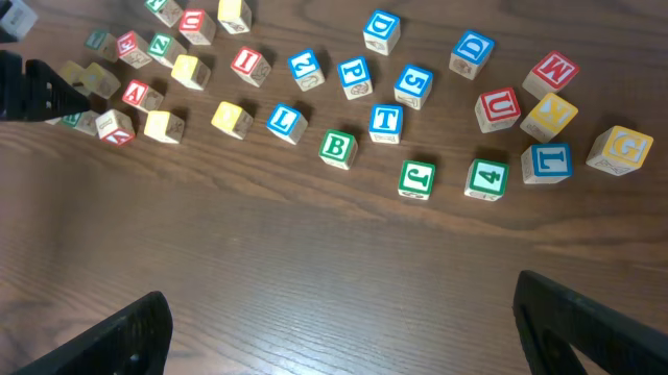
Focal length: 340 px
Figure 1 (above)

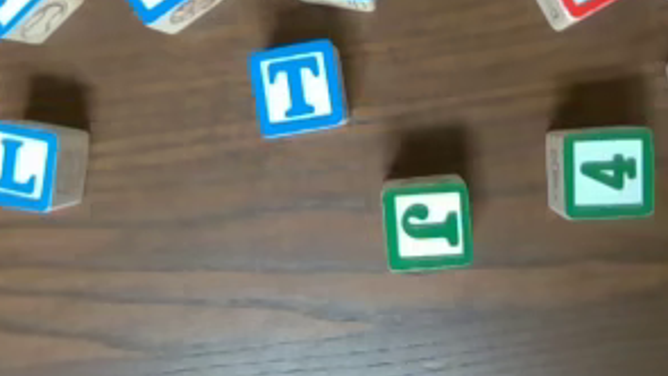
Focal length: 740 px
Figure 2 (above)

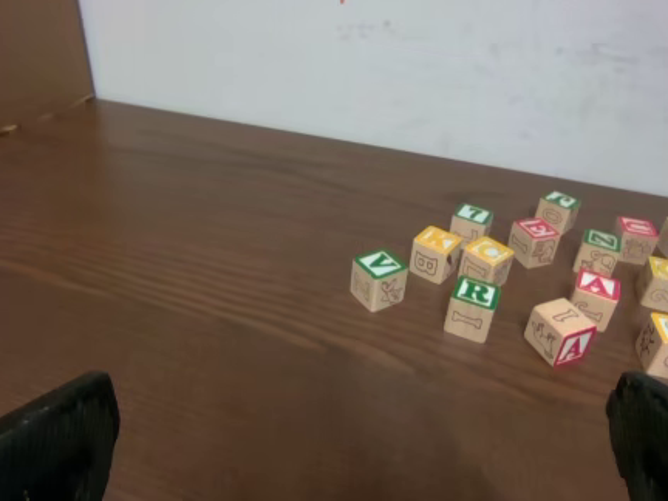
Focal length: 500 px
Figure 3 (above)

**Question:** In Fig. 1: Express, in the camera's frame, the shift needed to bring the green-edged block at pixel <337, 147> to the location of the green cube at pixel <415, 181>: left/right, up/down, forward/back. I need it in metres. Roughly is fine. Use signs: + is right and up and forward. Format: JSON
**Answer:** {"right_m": 0.07, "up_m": -0.03, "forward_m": -0.02}

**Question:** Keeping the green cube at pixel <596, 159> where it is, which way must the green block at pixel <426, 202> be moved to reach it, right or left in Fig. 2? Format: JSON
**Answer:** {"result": "right"}

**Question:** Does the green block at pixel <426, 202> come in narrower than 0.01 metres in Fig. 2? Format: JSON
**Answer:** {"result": false}

